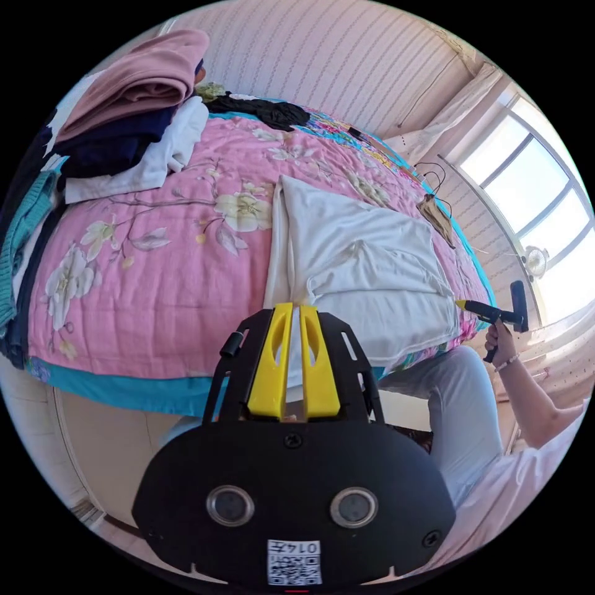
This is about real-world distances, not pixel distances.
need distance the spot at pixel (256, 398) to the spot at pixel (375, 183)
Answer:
Around 642 millimeters.
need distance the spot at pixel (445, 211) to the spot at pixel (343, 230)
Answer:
Around 1097 millimeters.
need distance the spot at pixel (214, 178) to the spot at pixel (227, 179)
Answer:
Around 23 millimeters.
